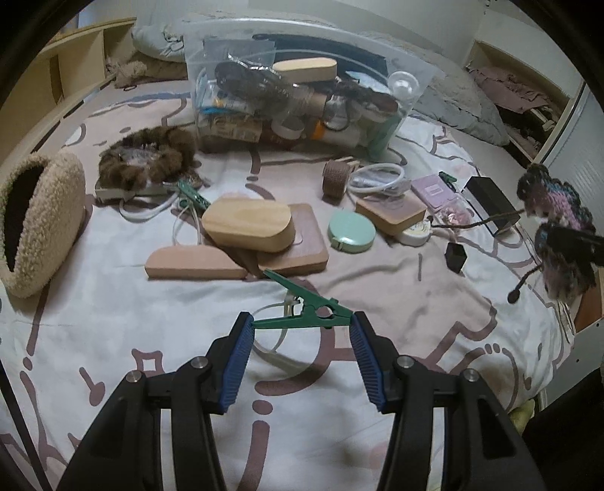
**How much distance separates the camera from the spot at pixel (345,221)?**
23.9 cm

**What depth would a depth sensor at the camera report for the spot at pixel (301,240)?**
21.2 cm

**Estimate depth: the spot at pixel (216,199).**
24.3 cm

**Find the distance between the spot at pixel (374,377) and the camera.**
7.8 cm

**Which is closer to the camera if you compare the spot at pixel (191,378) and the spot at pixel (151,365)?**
the spot at pixel (191,378)

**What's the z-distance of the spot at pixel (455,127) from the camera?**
72.6 cm

